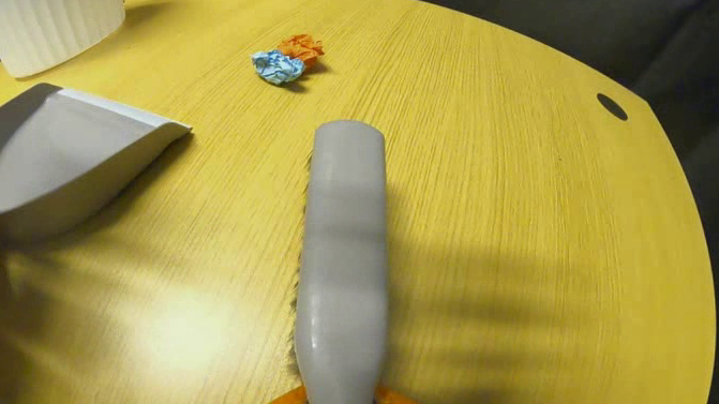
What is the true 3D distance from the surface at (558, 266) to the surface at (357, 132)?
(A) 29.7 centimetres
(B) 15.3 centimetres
(B)
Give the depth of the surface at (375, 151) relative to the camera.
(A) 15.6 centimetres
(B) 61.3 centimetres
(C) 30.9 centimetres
(A)
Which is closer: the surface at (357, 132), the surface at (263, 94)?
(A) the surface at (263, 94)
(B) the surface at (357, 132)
(B)
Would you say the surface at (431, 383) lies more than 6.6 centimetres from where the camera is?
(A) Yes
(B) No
(A)
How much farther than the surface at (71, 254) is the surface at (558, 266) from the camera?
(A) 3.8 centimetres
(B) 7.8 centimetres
(A)
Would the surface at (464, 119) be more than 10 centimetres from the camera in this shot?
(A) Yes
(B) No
(A)
